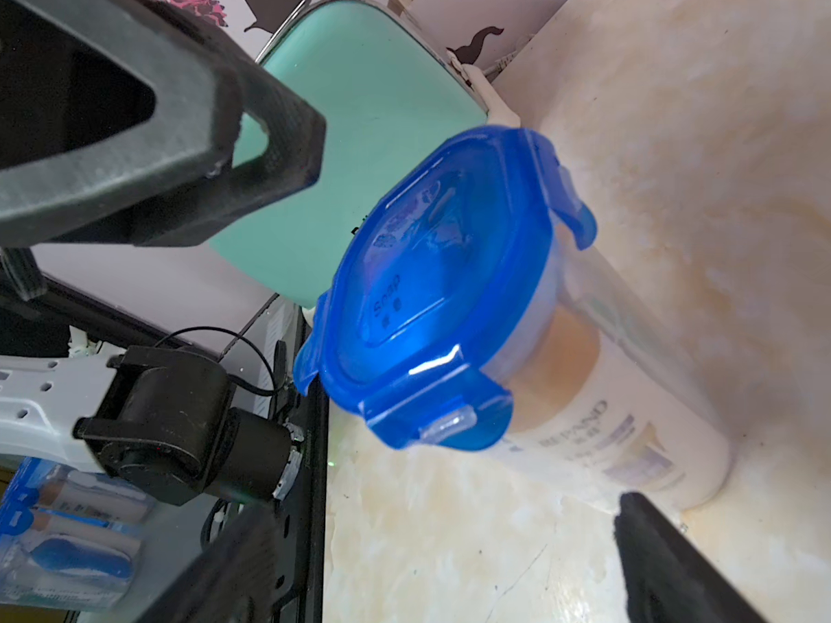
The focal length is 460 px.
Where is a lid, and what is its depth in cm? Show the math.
Position in the image: (423, 304)
Edge pixels: (379, 436), (521, 130)
Span in the image = √((521 − 379)² + (436 − 130)²) = 337 px
True span ≈ 8.2 cm
Depth = focal length × true span ÷ span in the image = 460 × 8.2 ÷ 337 = 11.2 cm
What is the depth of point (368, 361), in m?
0.120
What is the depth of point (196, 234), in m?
0.132
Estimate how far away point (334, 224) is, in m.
0.403
